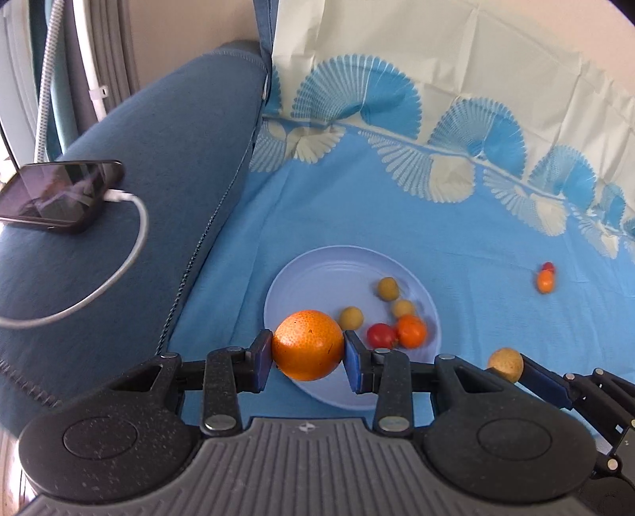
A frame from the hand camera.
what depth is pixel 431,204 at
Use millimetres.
464

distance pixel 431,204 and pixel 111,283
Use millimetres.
467

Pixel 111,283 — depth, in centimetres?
14.9

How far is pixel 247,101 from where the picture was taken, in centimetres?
42.2

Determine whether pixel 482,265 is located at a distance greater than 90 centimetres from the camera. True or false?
False.

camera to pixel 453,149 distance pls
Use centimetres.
53.7

